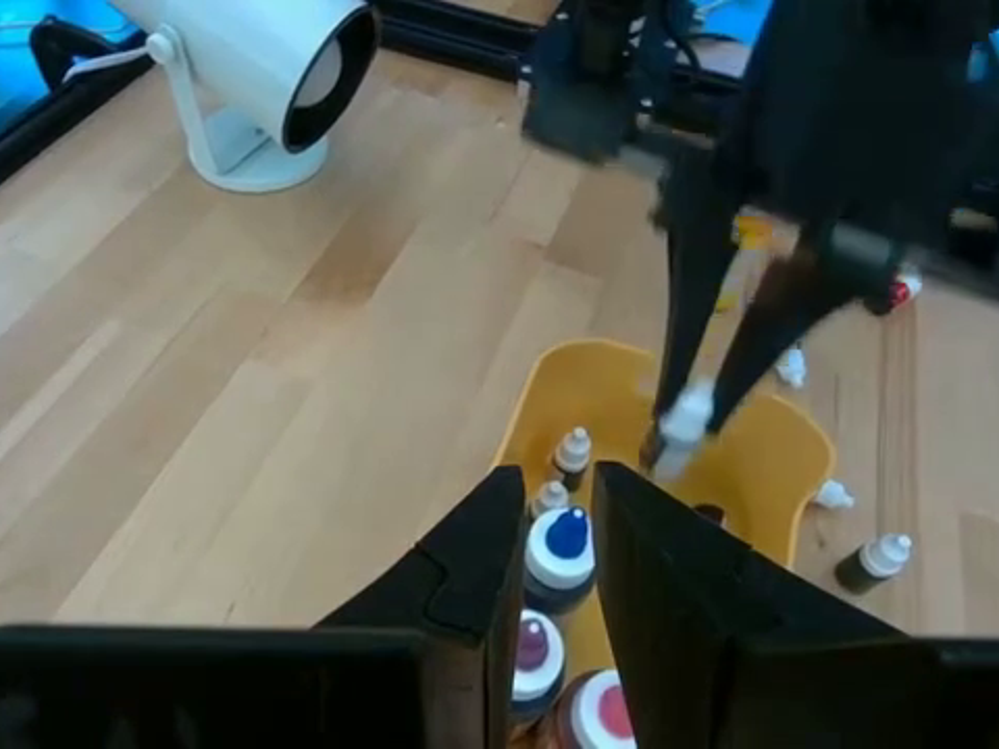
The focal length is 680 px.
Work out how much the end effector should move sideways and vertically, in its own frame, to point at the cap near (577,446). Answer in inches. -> Right 1.5 inches, down 3.6 inches
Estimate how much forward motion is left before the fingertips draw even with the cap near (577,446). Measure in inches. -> 8.5 inches
